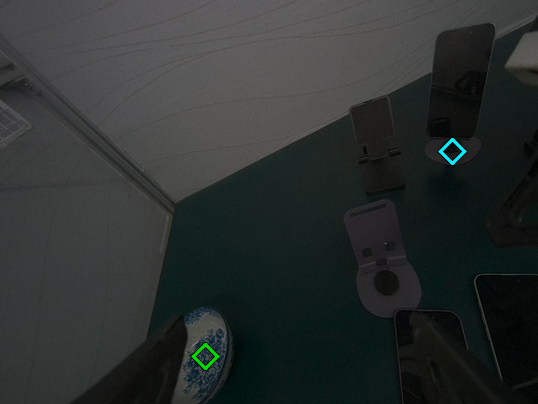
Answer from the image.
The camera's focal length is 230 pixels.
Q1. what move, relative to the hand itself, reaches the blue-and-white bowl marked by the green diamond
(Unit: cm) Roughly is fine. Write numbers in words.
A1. Fourteen centimetres left; twenty-seven centimetres down; fifteen centimetres forward.

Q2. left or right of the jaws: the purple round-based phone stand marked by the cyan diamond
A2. Right.

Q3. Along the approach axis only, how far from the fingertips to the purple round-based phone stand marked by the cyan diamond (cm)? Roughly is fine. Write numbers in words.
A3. Thirty-four centimetres.

